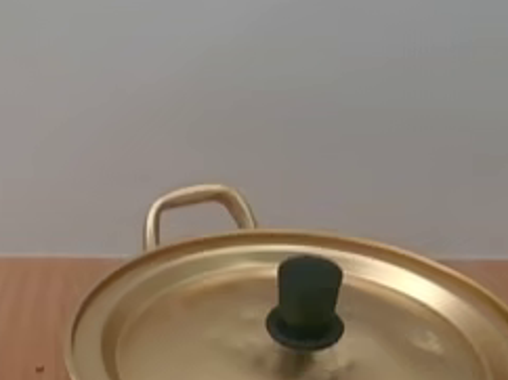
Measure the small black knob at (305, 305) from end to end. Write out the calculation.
Real size ≈ 3.5 cm
Opposite edges: (305, 255), (305, 353)
Apparent size = 353 − 255 = 98 px
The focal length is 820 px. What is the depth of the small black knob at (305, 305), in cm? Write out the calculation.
Depth = focal length × real size ÷ apparent size = 820 × 3.5 ÷ 98 = 29.3 cm
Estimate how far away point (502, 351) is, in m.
0.30
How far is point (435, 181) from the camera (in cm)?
49.2
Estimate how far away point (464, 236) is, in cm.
51.2
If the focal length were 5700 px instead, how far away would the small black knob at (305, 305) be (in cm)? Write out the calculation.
Depth = focal length × real size ÷ apparent size = 5700 × 3.5 ÷ 98 = 203.6 cm
